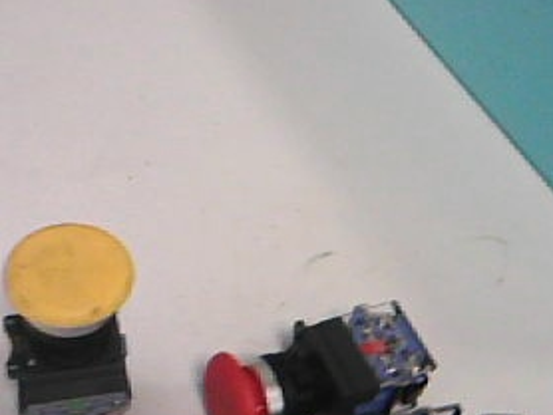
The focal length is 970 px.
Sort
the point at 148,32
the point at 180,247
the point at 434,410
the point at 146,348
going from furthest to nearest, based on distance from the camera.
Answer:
the point at 148,32
the point at 180,247
the point at 146,348
the point at 434,410

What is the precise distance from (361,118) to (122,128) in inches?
4.30

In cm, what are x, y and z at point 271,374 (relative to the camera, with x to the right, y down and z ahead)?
(-0.2, 5.5, 32.1)

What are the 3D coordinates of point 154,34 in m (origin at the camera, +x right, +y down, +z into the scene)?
(-0.058, -0.082, 0.472)

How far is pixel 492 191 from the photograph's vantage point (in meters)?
0.437

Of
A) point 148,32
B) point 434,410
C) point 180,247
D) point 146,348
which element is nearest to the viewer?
point 434,410

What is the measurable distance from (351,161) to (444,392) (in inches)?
4.67

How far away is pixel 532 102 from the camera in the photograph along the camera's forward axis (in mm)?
430

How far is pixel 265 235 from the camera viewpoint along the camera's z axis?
0.404 m

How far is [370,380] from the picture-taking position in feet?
1.070

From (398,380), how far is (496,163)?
0.509 ft

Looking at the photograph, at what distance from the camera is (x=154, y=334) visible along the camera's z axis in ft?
1.198

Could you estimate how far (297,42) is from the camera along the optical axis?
19.00 inches

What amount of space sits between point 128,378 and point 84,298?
0.252ft

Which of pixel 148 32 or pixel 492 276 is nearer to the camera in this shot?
pixel 492 276

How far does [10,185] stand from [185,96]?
0.091 meters

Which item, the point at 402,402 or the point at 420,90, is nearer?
the point at 402,402

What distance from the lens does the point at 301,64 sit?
474 mm

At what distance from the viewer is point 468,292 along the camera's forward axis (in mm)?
399

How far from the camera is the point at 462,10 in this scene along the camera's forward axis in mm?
456

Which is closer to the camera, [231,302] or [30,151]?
[231,302]

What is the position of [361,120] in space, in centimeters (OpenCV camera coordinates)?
(4.0, -4.1, 45.5)

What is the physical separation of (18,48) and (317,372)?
0.717 ft
